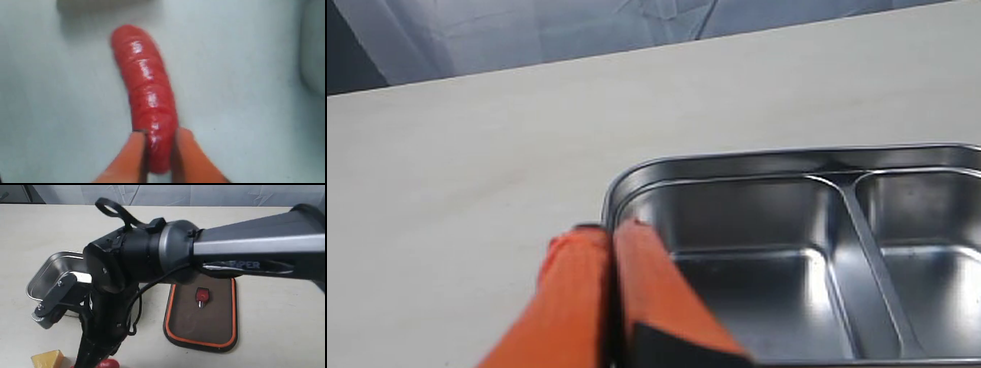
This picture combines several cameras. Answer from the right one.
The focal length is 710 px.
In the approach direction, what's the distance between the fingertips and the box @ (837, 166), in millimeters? 261 millimeters
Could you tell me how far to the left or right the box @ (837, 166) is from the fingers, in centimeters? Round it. right 13 centimeters
